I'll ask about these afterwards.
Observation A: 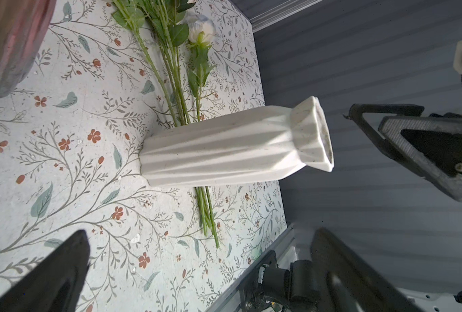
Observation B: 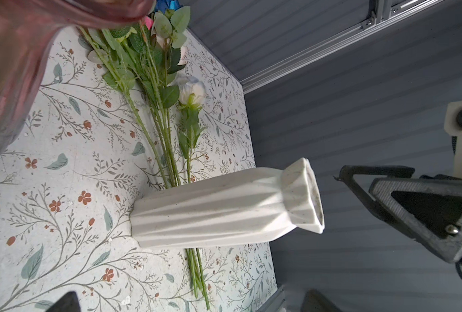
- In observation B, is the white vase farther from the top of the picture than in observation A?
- yes
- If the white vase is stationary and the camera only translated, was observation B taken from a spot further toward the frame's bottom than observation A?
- no
